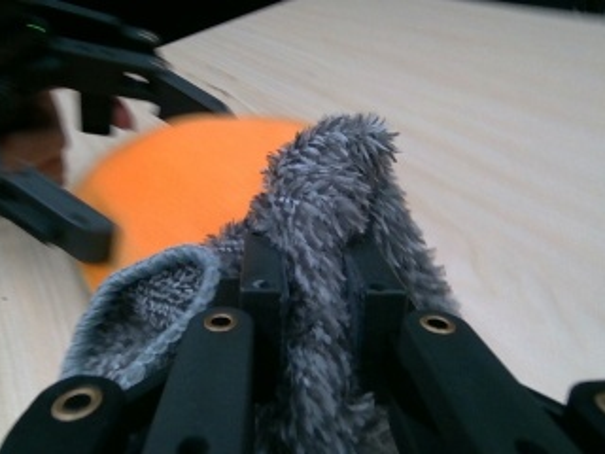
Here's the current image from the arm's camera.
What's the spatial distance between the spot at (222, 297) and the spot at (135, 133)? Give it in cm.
About 31.9 centimetres.
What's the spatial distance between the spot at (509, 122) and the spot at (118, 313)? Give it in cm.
About 30.9 centimetres.
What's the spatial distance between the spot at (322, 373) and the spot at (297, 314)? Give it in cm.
About 1.2 centimetres.
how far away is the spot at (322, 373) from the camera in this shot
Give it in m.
Around 0.074 metres.
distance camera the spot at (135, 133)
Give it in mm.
About 353 millimetres.
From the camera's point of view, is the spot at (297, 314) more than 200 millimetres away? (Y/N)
N
